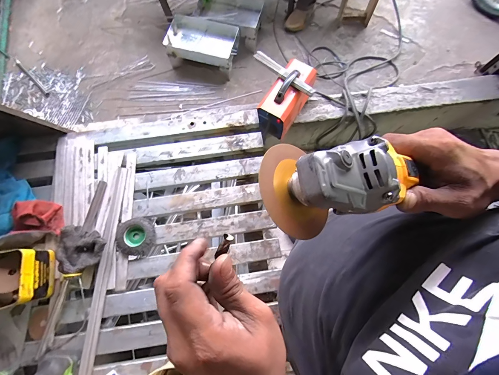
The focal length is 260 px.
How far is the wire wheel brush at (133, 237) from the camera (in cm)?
65.7
